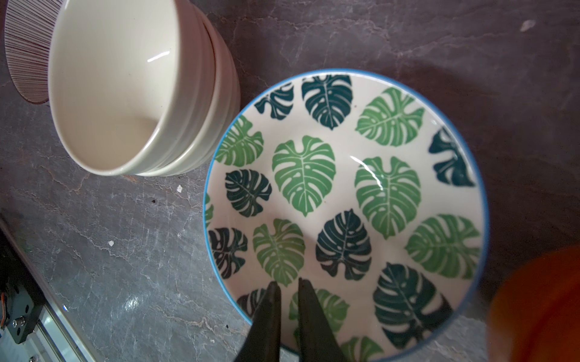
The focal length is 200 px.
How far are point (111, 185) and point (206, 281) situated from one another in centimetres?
16.2

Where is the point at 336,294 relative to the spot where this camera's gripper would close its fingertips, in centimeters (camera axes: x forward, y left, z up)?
(1.6, -2.7, -0.9)

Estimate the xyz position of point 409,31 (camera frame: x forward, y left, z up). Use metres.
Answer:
(0.144, -0.088, 0.097)

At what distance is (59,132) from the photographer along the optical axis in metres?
0.127

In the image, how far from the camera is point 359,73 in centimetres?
9.3

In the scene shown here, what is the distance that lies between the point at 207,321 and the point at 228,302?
0.030 metres

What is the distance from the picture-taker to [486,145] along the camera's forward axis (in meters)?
0.128

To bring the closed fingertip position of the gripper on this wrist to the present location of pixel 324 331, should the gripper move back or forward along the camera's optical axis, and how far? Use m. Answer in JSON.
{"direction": "back", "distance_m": 0.030}

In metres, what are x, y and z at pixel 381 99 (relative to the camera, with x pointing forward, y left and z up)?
(0.095, -0.045, 0.034)

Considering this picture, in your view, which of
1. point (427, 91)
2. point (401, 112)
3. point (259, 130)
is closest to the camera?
point (401, 112)

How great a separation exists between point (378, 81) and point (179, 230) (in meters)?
0.206

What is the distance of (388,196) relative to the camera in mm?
120

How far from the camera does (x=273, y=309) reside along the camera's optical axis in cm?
7.5

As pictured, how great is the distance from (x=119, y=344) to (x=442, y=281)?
1.028ft

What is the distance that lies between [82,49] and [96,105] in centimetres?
3.4

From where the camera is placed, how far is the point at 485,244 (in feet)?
0.246

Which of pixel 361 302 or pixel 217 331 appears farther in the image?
pixel 217 331

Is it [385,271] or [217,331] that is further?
[217,331]

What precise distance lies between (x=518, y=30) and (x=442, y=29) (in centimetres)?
4.0

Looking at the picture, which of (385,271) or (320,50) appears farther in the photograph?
(320,50)

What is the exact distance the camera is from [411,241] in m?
0.104

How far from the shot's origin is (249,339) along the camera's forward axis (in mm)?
63

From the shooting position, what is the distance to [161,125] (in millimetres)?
97

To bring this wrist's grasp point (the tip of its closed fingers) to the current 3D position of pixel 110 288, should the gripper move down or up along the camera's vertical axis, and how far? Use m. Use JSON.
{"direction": "down", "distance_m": 0.067}

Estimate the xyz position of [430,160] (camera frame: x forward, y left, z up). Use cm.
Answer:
(9.2, -6.5, 0.7)

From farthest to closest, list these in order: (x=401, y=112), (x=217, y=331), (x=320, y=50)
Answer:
(x=217, y=331), (x=320, y=50), (x=401, y=112)

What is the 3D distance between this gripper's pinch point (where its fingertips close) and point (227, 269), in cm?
3.2
